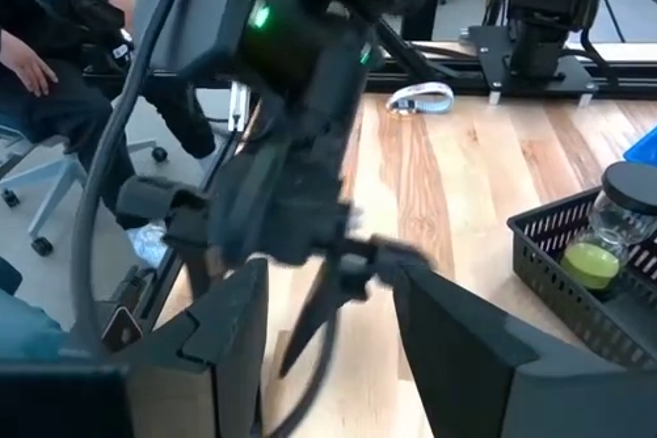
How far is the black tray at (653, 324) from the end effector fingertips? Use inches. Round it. Close to 13 in.
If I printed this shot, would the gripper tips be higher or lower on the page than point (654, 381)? The gripper tips are higher in the shot.
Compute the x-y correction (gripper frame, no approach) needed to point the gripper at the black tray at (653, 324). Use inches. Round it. It's 10 in to the right and 5 in down.
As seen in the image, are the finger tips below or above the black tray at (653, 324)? In the image, the finger tips are above the black tray at (653, 324).
